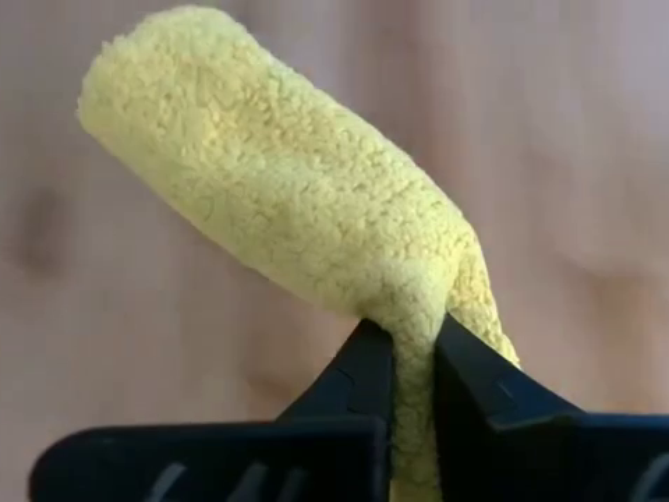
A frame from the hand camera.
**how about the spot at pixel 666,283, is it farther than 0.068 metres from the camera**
Yes.

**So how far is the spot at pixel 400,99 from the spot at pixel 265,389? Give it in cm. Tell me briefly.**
distance from the spot at pixel 400,99 to the spot at pixel 265,389 is roughly 12.0 centimetres

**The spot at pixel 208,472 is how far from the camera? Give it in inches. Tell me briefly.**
The spot at pixel 208,472 has a depth from the camera of 1.4 inches.

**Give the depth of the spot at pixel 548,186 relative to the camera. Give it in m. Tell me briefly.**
The estimated depth of the spot at pixel 548,186 from the camera is 0.167 metres.

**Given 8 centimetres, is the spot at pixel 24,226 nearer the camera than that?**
No.

